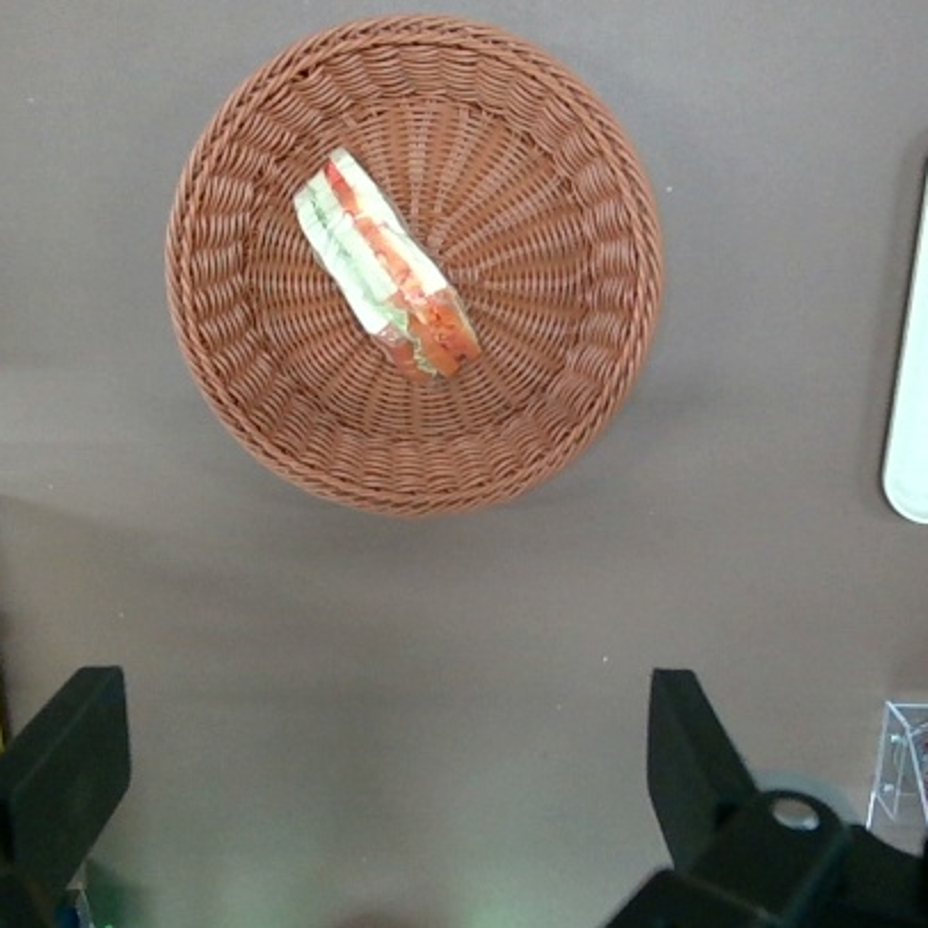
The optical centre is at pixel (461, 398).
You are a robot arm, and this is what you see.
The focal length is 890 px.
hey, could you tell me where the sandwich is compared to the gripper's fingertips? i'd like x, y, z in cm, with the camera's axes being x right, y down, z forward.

(-2.9, -12.3, 30.4)

